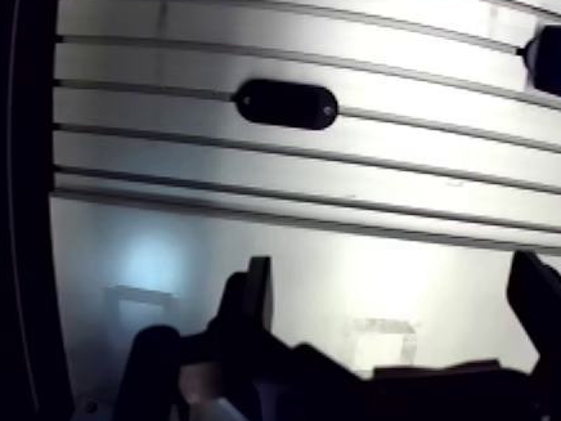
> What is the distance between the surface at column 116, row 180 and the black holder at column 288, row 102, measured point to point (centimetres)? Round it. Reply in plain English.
The vector from the surface at column 116, row 180 to the black holder at column 288, row 102 has a length of 21 centimetres.
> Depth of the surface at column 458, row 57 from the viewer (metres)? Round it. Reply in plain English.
The surface at column 458, row 57 sits 0.48 metres from the camera.
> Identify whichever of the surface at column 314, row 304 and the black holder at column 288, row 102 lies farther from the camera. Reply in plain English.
Depth comparison of the surface at column 314, row 304 and the black holder at column 288, row 102: the farther is the surface at column 314, row 304.
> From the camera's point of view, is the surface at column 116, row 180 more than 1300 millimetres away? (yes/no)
No
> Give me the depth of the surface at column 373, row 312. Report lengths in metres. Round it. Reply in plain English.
In camera coordinates, the surface at column 373, row 312 has a depth of 0.57 metres.
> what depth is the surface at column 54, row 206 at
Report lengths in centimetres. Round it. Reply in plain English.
Seen from the camera, the surface at column 54, row 206 lies at a depth of 53 centimetres.
